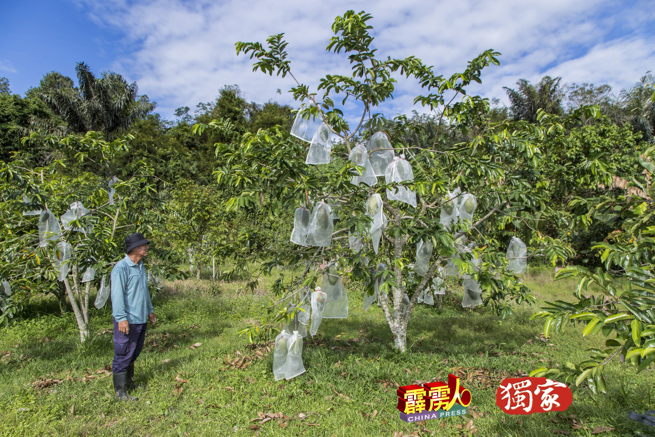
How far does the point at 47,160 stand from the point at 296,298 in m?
15.7

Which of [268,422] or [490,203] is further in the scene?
[490,203]

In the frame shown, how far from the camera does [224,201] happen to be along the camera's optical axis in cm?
645

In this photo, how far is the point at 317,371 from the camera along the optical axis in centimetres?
337

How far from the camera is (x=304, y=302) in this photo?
2832 mm

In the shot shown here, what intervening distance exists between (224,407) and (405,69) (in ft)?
10.9

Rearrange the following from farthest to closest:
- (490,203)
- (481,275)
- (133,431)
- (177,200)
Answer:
1. (177,200)
2. (490,203)
3. (481,275)
4. (133,431)

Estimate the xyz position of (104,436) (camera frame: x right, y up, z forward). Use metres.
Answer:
(-1.53, -1.50, 2.39)

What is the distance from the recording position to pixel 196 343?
4.48 m

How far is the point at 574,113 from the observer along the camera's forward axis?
3.17 meters

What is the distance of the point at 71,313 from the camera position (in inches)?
224

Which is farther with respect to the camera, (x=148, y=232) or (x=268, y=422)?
(x=148, y=232)

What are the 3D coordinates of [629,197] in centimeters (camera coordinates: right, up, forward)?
(165, 12, 190)

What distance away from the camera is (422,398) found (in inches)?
81.4

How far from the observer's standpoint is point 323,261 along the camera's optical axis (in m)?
3.21

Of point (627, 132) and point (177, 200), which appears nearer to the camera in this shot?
point (177, 200)

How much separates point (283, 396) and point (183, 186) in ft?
24.2

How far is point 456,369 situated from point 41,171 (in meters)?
5.12

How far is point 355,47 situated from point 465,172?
1425 millimetres

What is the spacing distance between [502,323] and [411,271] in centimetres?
246

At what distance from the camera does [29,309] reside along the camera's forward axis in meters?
5.79

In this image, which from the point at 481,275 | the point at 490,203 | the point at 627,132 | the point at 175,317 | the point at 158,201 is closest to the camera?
the point at 481,275

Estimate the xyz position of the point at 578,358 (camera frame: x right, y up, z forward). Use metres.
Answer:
(2.80, -1.56, 3.89)
